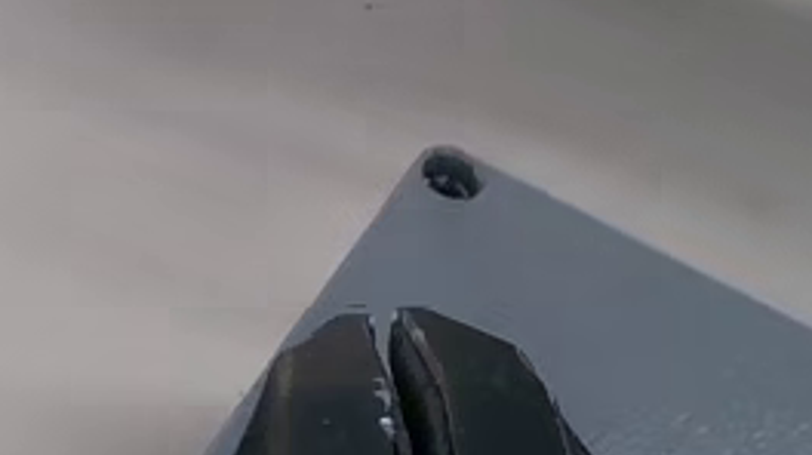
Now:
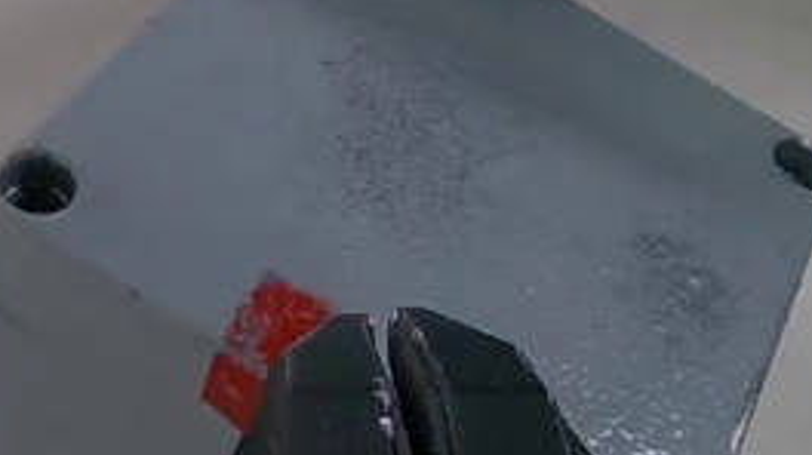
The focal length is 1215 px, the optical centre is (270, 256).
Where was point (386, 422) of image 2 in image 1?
on the gripper
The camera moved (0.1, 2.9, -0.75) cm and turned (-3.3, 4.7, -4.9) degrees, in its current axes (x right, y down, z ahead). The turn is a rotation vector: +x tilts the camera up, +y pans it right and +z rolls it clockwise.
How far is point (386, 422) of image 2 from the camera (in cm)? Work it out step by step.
Match in image 1: it moves with the camera, so can't triangulate
Depth by eye ≈ 7.5 cm
